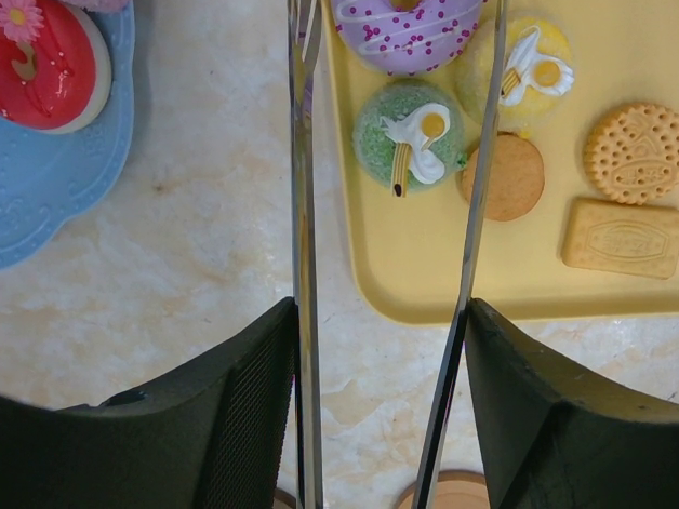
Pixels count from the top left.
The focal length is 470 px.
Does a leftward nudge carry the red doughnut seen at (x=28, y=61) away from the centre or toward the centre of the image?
Away from the centre
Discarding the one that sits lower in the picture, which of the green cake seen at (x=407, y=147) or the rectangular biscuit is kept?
The green cake
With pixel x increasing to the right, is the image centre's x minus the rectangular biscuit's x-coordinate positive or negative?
Negative
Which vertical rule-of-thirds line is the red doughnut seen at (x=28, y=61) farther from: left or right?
Right
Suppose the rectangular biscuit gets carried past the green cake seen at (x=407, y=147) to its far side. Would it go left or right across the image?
Left
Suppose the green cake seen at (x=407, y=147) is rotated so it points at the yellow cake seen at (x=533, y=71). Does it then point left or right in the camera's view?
Right
